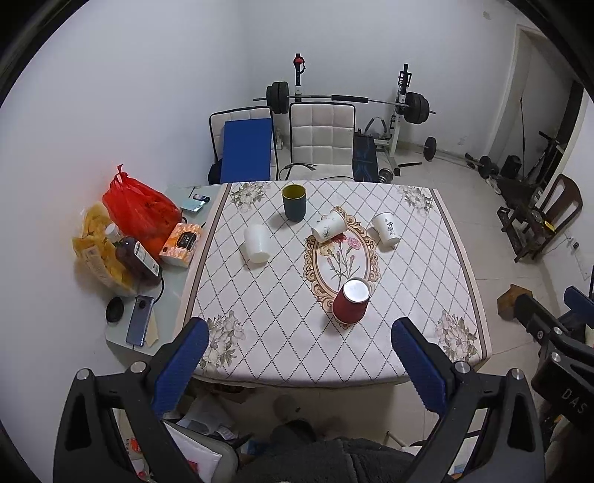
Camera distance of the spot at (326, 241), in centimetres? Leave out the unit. 69.3
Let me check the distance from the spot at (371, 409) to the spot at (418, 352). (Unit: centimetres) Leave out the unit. 122.8
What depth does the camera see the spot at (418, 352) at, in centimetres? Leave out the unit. 8.1
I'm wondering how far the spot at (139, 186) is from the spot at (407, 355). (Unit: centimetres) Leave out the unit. 79.1
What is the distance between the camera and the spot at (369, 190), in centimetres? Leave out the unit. 82.6
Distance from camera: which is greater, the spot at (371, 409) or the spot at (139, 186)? spot at (371, 409)
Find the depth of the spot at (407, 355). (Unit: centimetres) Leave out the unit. 9.0
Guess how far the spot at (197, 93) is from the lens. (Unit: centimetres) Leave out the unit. 97.4
